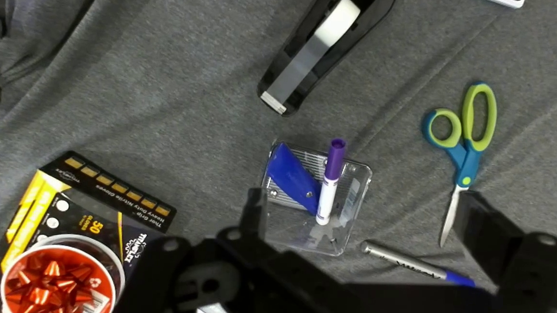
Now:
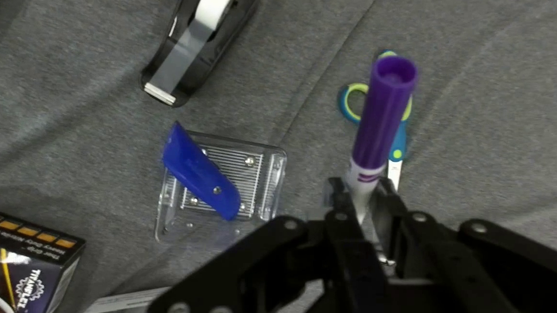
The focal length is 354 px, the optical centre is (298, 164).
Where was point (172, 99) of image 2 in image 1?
[283, 109]
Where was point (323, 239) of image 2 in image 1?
on the gripper
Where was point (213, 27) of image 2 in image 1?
[330, 44]
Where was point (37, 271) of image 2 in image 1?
[144, 235]
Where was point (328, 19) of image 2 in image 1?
[431, 42]
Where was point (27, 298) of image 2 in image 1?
[132, 255]
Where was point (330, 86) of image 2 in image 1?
[417, 107]
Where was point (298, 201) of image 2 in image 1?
[364, 206]
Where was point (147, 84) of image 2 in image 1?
[264, 93]
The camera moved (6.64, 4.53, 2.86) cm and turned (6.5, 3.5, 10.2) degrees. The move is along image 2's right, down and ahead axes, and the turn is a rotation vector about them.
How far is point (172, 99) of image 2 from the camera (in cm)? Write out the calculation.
In image 1: (283, 109)
Lens distortion: small
Without the rotation = (283, 109) rotated by (-6.5, -3.5, -10.2) degrees = (256, 155)
Disparity in x = 256 - 172 = 84 px
Pixels from centre = 256 - 298 = -42 px
Depth = (focal length × move right - pixels from centre × move ahead) / disparity = (354 × 6.64 - (-42) × 2.86) / 84 = (2350.56 - (-120.12)) / 84 = 2470.68 / 84 = 29.4 cm
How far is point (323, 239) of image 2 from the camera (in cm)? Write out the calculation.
In image 1: it moves with the camera, so can't triangulate
Depth by eye ≈ 12.2 cm
